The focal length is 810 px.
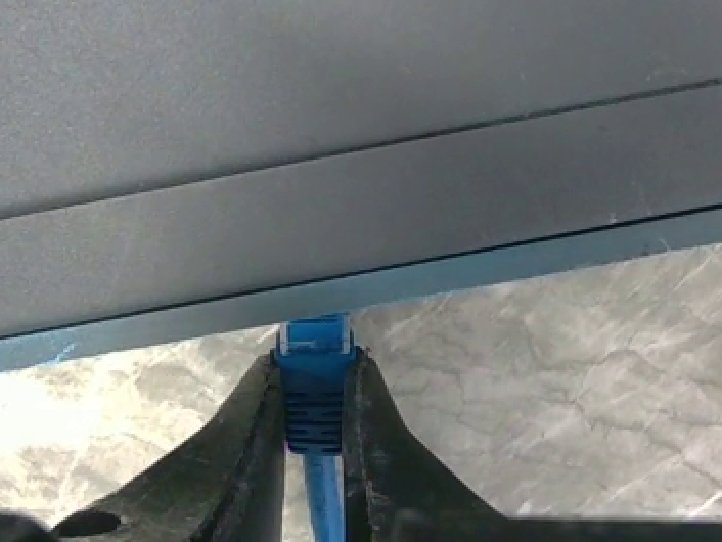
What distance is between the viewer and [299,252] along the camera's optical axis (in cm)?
10.0

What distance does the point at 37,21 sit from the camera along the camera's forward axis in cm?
8.9

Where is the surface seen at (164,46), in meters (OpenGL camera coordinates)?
(-0.022, 0.025, -0.090)

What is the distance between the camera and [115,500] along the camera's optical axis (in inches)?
3.19

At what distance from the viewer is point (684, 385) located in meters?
0.159

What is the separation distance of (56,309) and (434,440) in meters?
0.085

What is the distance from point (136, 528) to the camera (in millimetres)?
70

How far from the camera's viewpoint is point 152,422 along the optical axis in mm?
156

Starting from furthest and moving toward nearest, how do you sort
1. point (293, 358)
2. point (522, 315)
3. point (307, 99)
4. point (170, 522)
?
point (522, 315) → point (293, 358) → point (307, 99) → point (170, 522)

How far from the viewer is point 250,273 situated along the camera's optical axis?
10.0 cm

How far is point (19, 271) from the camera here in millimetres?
98

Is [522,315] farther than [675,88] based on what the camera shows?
Yes

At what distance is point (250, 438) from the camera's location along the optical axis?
99 mm

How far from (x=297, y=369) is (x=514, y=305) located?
0.149 ft

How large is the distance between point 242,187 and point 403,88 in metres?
0.022

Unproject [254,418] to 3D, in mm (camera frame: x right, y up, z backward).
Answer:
(-14, -19, -106)

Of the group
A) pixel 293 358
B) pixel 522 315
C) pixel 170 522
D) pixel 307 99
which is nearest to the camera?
pixel 170 522

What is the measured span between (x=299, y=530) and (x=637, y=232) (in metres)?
0.058

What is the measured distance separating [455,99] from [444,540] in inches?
2.71

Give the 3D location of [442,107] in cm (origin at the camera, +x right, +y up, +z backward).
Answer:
(1.0, 1.9, -9.4)

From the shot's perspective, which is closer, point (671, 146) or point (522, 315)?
point (671, 146)

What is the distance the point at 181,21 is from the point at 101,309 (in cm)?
3.7

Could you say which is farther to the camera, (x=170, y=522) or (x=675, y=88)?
(x=675, y=88)
